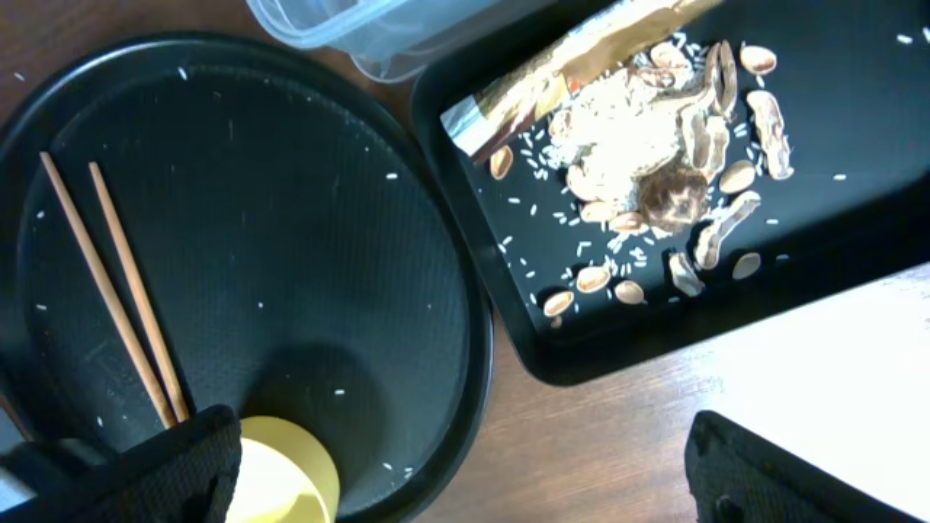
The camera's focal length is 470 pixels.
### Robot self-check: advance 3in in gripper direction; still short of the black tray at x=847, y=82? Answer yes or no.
Yes

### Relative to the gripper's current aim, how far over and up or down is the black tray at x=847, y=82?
Right 7.8in / up 2.2in

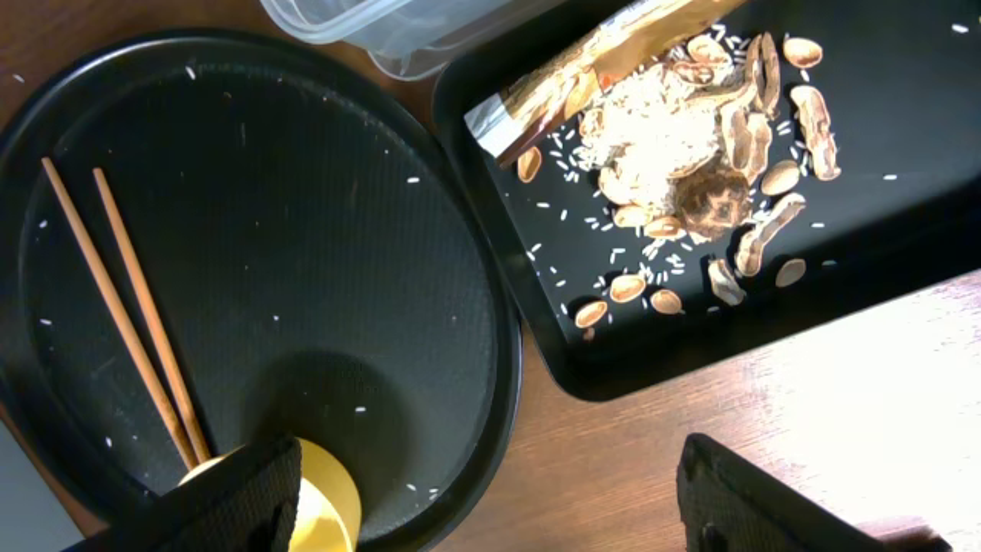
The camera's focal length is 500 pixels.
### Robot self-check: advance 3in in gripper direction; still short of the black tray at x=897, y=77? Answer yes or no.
Yes

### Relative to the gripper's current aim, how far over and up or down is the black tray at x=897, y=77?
Right 7.8in / up 2.3in

